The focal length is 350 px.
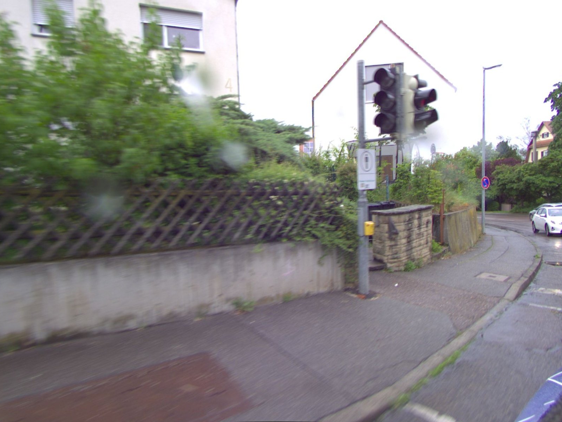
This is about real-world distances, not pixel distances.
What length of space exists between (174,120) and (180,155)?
2.64ft

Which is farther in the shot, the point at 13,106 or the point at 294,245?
the point at 294,245

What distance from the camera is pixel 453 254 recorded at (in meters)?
9.54

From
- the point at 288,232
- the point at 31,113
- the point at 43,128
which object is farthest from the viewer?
the point at 288,232

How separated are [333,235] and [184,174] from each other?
2371mm

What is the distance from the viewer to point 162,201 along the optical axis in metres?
3.76

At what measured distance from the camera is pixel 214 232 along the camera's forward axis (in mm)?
4707

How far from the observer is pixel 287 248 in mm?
4812

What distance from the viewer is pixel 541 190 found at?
3786 centimetres

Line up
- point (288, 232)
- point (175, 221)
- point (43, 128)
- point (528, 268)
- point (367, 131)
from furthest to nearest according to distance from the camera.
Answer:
point (528, 268), point (367, 131), point (288, 232), point (175, 221), point (43, 128)

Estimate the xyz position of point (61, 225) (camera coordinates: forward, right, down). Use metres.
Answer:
(3.26, -2.06, 0.13)

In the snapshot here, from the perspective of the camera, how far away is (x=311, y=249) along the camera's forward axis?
16.9 feet

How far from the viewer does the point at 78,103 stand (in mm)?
3383

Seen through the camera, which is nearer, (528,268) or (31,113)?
(31,113)

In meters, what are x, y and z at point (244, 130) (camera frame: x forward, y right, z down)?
(7.44, -0.78, -1.64)

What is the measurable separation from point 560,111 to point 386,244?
4553 cm

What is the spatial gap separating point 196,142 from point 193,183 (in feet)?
2.91

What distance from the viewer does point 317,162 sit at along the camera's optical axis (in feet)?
45.6

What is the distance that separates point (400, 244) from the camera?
23.9 ft

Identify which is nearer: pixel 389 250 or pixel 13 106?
pixel 13 106

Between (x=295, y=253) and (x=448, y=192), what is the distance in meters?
8.41

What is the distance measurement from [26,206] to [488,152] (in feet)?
224

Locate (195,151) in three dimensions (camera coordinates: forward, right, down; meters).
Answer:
(4.68, -1.15, -0.78)
